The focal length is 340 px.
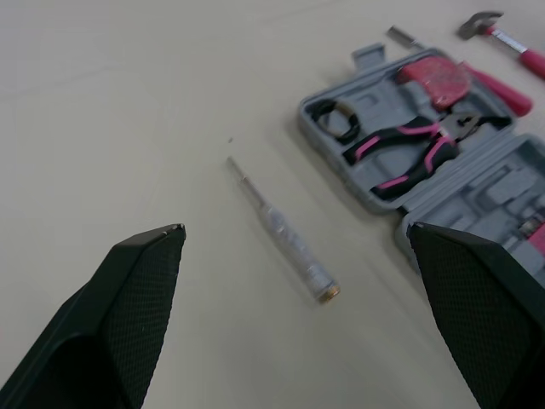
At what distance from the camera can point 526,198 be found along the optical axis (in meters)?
0.273

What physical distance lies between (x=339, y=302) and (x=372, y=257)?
0.042 meters

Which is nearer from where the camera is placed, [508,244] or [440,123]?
[508,244]

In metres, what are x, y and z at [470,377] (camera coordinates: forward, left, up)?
(0.073, -0.044, -0.038)

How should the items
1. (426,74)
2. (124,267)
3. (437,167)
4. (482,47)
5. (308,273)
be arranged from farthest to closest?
1. (482,47)
2. (426,74)
3. (437,167)
4. (308,273)
5. (124,267)

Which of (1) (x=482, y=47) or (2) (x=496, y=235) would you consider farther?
(1) (x=482, y=47)

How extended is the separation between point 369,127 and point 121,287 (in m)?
0.265

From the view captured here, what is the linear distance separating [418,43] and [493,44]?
0.363ft

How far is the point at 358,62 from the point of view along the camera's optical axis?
33.6cm

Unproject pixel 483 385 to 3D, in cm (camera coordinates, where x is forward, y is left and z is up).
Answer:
(6.8, -4.4, -3.7)

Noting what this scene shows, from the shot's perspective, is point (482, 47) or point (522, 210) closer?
point (522, 210)

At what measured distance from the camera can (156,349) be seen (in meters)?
0.079

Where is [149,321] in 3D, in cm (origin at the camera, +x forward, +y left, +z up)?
(7.4, 2.7, -2.6)

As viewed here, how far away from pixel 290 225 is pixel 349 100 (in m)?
0.141

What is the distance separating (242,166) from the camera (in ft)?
0.871

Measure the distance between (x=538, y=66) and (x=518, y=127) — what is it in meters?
0.113

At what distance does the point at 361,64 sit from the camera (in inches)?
13.22

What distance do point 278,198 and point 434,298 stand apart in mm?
173

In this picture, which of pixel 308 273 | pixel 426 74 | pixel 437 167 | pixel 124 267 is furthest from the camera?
pixel 426 74

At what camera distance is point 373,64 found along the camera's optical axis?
338 millimetres

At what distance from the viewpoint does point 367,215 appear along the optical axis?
25.5 centimetres

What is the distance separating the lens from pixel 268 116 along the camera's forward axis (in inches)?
11.66

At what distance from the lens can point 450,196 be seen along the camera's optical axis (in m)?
0.259
